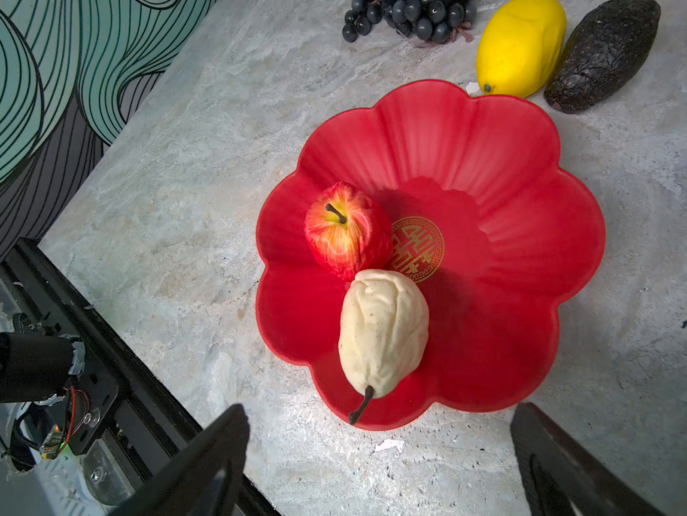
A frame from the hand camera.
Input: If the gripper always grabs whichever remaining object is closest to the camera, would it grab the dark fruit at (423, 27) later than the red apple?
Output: yes
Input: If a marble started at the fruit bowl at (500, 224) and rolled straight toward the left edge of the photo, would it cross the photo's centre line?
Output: yes
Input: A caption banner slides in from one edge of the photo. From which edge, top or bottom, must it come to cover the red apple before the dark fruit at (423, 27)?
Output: bottom
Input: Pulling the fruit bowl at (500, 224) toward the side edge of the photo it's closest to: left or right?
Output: right
